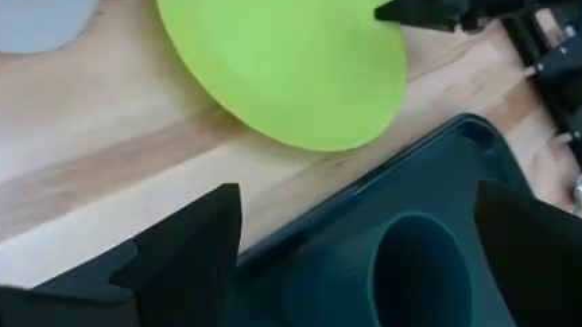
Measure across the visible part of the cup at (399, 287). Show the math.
True size ~ 12.2 cm
Edges: (283, 287), (470, 287)
Size in pixels = 470 - 283 = 187 px
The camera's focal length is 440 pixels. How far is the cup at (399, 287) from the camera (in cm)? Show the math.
Distance = focal length * true size / size in pixels = 440 * 12.2 / 187 = 28.7 cm
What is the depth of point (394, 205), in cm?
39.1
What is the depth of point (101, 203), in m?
0.255
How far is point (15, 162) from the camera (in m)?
0.236
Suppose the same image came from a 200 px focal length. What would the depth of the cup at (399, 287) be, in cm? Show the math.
Distance = focal length * true size / size in pixels = 200 * 12.2 / 187 = 13.0 cm
